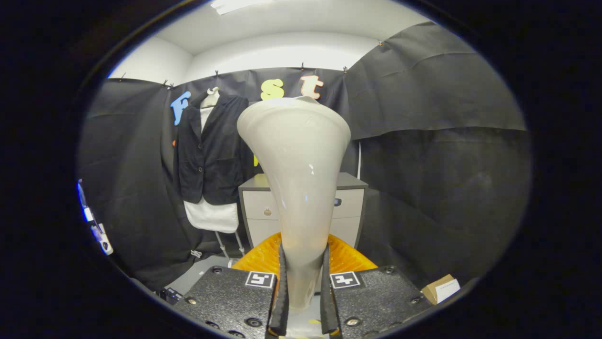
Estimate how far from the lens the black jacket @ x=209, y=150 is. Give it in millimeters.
621 mm

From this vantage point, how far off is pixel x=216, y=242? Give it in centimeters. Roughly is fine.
121 cm

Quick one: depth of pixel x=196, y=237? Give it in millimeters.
1133 mm

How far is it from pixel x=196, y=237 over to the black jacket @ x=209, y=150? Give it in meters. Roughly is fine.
1.21 m

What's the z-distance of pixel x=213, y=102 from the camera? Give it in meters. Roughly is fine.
0.65 m

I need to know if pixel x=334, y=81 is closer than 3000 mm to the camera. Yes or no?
Yes

